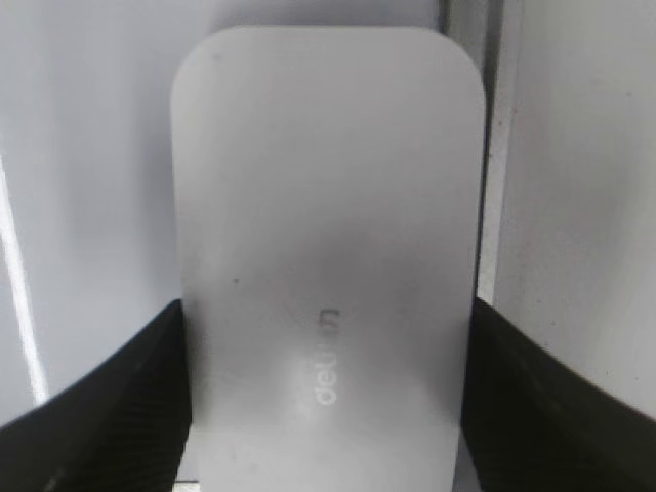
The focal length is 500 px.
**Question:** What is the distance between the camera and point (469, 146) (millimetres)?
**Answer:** Point (469, 146) sits about 97 mm away.

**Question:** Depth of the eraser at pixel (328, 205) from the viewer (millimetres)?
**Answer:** It's about 98 mm away.

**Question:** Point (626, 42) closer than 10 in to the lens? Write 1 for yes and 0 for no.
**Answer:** 1

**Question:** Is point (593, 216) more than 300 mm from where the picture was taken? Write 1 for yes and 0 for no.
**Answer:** 0

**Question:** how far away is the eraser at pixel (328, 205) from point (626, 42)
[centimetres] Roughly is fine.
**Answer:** Somewhere around 9 cm.

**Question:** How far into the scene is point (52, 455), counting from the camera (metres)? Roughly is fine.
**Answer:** Maybe 0.06 m.

